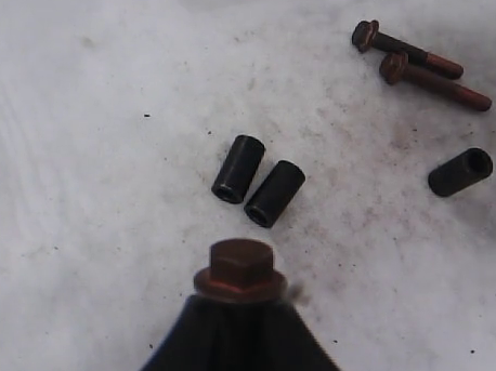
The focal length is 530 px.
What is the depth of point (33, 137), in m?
0.272
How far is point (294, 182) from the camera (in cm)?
28.0
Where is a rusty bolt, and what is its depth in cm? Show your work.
Location: (242, 274)
Edge pixels: (239, 239), (239, 302)
Apparent size = 302 - 239 = 63 px
Real size ≈ 1.3 cm
Depth = focal length * real size / apparent size = 530 * 1.3 / 63 = 10.9 cm
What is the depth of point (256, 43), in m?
0.324
